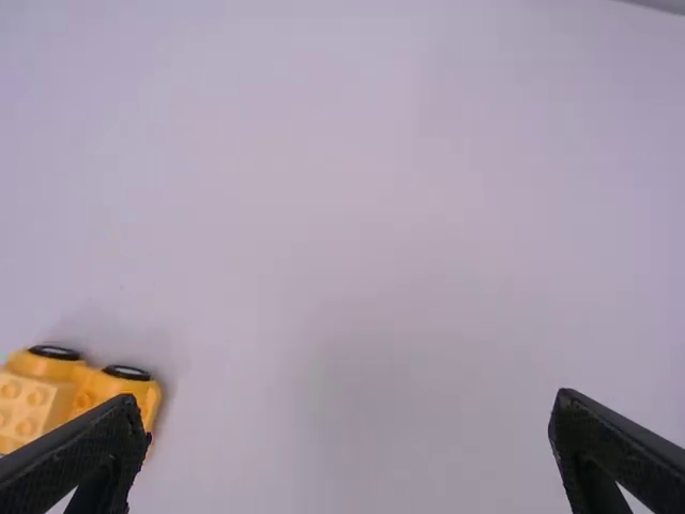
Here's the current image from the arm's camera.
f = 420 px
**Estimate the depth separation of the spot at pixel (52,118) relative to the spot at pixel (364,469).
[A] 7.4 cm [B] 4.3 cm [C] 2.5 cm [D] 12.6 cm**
B

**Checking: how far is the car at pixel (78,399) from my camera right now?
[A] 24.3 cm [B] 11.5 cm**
A

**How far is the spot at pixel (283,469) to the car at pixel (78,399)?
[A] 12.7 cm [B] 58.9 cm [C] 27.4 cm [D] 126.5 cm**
A

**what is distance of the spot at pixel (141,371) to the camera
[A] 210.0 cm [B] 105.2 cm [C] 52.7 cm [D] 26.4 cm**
D

